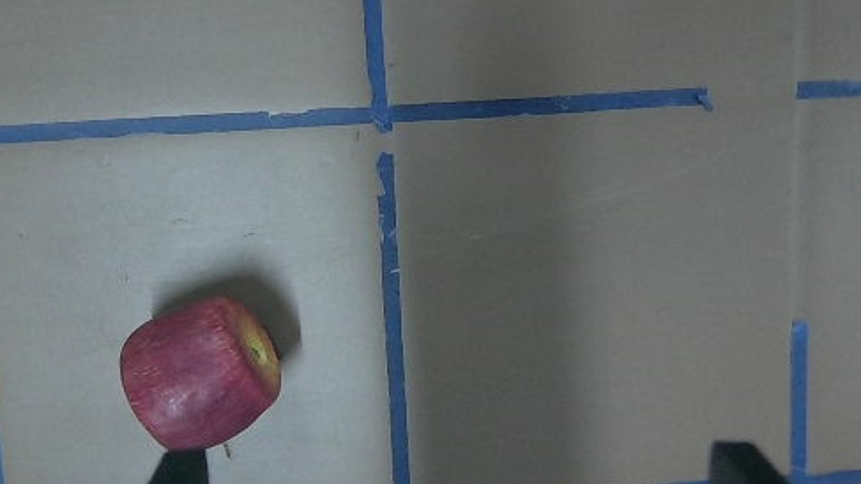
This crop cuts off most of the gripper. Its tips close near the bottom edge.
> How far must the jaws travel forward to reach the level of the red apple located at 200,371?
0.256 m
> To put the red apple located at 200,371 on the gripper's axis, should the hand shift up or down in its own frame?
Down
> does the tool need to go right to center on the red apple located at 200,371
No
